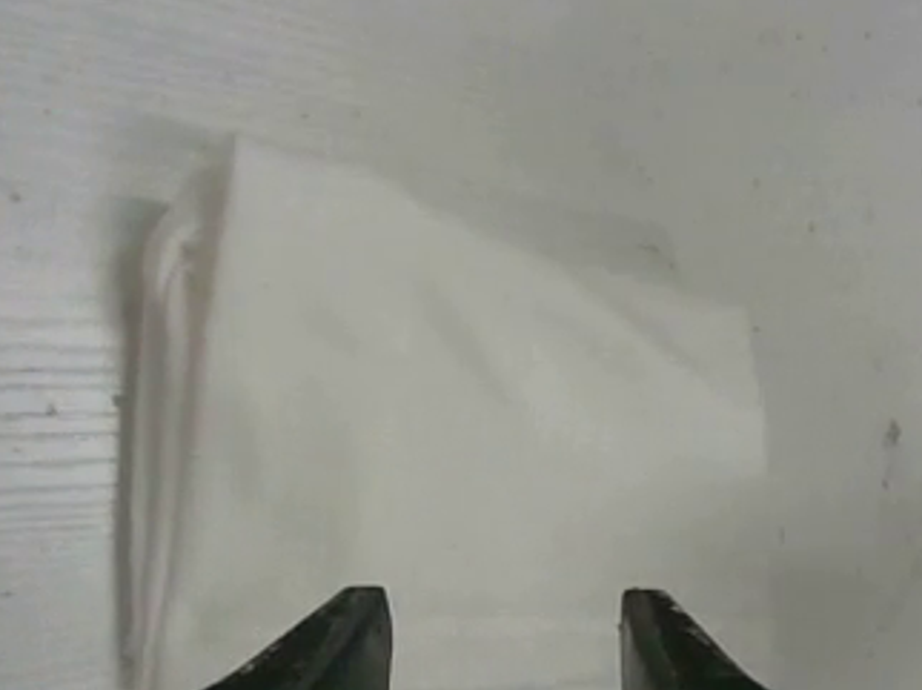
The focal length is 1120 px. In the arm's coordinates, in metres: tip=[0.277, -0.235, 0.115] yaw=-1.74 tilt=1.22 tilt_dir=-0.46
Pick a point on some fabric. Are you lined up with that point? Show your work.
Fabric: at (399, 402)
Where the gripper would land if lowered straight down: (208, 665)
Gap right in the picture ≈ 0.027 m
Gap up in the picture ≈ 0.054 m
Picture right, in the arm's axes = (cos(yaw), sin(yaw)) = (cos(-1.74), sin(-1.74)) = (-0.168, -0.986)
Picture up, in the arm's axes = (-sin(yaw), cos(yaw)) = (0.986, -0.168)
Move = gap right × picture right + gap up × picture up = 0.027 × (-0.168, -0.986) + 0.054 × (0.986, -0.168) = (0.049, -0.036) m
Goal = tip + move = (0.277, -0.235) + (0.049, -0.036) = (0.326, -0.271) m
Length of the move = √(0.049² + (-0.036)²) = 0.061 m
Lined up (within 0.02 m)? 0.061 ≥ 0.02, so no
